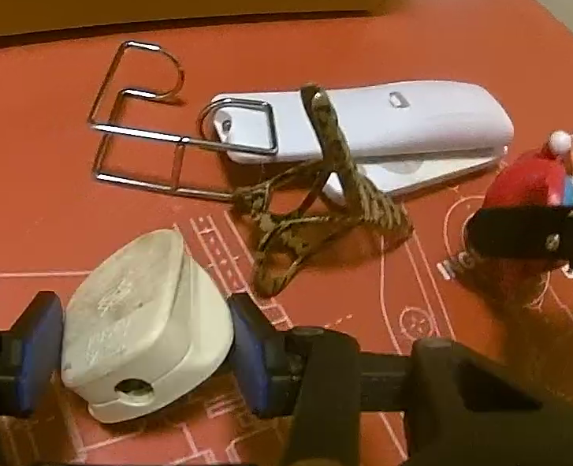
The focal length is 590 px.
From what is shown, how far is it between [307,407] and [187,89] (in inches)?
8.24

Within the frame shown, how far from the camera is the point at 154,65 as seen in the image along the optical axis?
26.8cm

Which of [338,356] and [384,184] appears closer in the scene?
[338,356]

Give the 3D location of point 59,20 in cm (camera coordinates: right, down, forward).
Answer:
(-10.5, -10.0, 24.9)

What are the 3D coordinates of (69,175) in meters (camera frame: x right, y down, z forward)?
(-0.083, -0.022, 0.216)

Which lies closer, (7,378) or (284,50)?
(7,378)

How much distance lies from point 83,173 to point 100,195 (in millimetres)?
13

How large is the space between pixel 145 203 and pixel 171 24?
0.118 m

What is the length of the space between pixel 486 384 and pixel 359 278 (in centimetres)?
14.1

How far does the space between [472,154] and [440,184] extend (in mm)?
22

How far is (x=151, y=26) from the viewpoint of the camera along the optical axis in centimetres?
28.4

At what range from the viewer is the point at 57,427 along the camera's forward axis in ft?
0.520

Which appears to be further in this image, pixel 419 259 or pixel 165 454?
pixel 419 259

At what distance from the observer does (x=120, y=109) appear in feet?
0.804

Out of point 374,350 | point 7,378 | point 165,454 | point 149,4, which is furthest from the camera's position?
point 149,4

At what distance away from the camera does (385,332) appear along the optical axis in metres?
0.220

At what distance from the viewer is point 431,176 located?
25.8cm

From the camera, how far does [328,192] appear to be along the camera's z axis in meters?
0.232

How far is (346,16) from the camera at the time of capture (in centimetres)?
34.5

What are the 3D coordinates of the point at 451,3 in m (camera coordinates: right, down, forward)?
(0.128, -0.162, 0.402)

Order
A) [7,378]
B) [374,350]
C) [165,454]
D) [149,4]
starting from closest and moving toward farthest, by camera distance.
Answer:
[7,378] < [165,454] < [374,350] < [149,4]

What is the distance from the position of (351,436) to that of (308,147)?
0.522 feet

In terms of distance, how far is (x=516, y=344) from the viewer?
235 mm
